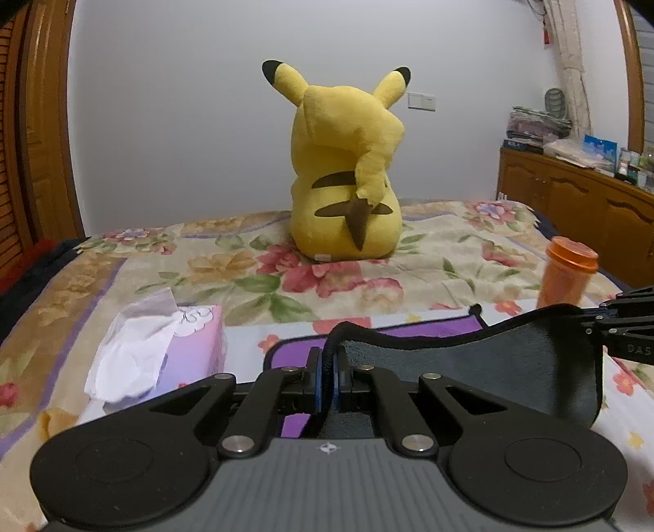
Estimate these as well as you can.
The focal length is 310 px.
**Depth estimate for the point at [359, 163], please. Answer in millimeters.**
507 millimeters.

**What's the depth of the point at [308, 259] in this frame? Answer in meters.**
0.617 meters.

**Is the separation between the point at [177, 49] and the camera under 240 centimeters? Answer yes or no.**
Yes.

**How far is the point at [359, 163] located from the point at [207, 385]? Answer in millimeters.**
494 millimeters.

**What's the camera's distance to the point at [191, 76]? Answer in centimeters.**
112.3 centimeters.

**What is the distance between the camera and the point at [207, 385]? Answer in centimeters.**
8.7 centimeters.

